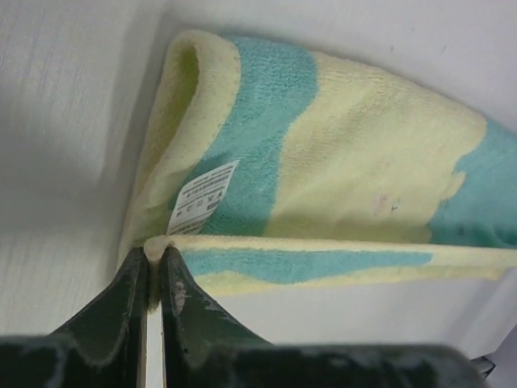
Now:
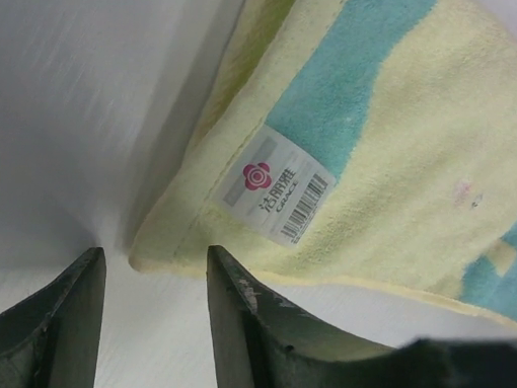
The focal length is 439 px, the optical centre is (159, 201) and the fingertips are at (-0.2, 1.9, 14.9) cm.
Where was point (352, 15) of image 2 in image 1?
[239, 120]
